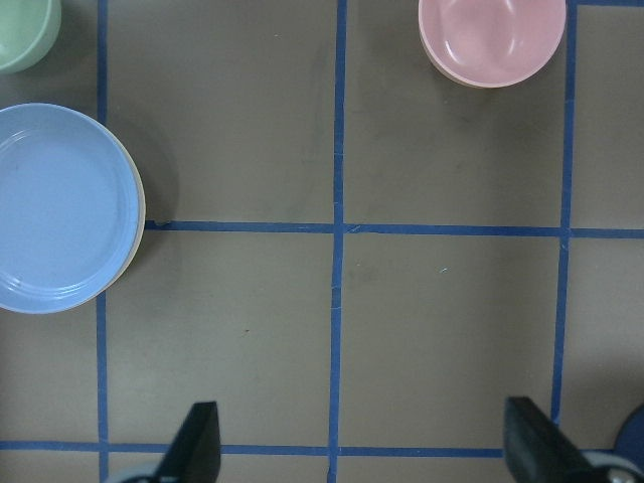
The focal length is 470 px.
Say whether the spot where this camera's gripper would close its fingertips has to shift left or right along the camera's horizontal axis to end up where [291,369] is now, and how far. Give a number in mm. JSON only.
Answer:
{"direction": "left", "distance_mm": 50}

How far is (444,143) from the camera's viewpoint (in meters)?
0.49

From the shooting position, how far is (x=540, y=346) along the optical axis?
0.50 m

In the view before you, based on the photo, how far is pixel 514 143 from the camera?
0.49 meters

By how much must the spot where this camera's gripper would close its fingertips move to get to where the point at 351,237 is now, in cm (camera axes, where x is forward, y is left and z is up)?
(33.0, -1.4, 6.0)

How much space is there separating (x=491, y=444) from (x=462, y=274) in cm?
18.8

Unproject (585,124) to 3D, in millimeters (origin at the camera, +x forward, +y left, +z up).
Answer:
(487, -270, 120)

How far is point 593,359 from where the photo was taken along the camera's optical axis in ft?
1.64

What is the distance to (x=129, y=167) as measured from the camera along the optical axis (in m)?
0.44

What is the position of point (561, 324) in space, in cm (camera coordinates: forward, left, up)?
(49.7, -25.0, -9.2)

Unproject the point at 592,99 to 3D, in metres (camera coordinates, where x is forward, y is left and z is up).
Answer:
(0.486, -0.277, 0.146)

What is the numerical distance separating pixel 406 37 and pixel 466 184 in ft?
0.54

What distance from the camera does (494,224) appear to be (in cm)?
49.1

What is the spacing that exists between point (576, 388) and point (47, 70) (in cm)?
65.1

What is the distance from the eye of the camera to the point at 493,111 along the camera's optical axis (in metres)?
0.49

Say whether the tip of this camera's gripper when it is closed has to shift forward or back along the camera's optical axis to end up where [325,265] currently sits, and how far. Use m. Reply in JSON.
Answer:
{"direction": "forward", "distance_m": 0.331}

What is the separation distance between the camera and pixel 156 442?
49.9 centimetres

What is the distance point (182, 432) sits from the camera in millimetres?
124

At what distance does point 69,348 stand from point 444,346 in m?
0.40

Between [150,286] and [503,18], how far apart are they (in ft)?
1.50

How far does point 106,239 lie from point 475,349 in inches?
15.80

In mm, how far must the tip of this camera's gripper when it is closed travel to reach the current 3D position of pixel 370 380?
350
